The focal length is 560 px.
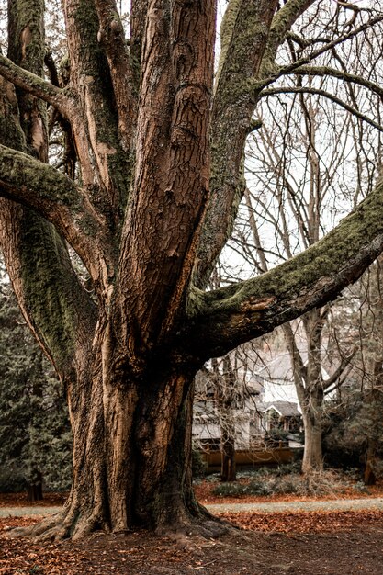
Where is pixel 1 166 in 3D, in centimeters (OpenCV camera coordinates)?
(-142, -90, 416)

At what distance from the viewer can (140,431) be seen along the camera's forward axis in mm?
4453

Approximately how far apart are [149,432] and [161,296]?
51.8 inches

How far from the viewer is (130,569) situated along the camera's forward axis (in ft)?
11.8

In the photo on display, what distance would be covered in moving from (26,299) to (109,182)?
131 cm

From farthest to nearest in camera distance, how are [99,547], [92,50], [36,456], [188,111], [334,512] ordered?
1. [36,456]
2. [334,512]
3. [92,50]
4. [99,547]
5. [188,111]

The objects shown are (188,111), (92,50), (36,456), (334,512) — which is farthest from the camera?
(36,456)

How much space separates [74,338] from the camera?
4.86m

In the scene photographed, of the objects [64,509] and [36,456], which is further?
[36,456]

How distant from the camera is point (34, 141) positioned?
18.2ft

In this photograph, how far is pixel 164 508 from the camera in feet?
14.7

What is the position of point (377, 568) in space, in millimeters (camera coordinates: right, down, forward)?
(1317, 1992, 3955)

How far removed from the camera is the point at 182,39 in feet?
10.4

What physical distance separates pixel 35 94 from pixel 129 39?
1.41 metres

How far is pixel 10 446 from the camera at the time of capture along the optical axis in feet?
47.0

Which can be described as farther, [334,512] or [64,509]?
[334,512]

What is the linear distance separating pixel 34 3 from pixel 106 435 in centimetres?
446

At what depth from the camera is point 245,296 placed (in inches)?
161

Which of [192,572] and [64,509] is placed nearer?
[192,572]

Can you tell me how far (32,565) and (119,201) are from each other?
280 centimetres

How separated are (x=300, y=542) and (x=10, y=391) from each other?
1118 cm

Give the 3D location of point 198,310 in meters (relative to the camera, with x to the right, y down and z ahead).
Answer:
(0.06, 0.18, 4.17)

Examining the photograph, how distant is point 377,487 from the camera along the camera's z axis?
19.2 meters
